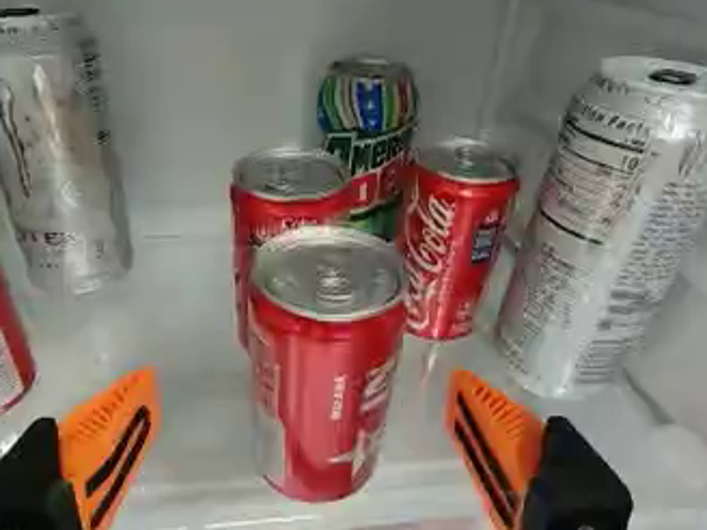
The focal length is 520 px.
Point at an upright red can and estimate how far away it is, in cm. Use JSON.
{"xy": [326, 378], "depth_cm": 17.2}
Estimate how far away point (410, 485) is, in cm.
22.8
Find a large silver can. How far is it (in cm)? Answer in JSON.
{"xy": [621, 233], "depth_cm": 20.7}
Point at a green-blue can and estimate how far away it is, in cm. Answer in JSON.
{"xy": [369, 130], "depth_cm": 32.3}
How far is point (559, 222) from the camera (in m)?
0.226
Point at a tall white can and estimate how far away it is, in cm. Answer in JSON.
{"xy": [50, 160], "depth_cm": 26.5}
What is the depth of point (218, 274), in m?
0.356
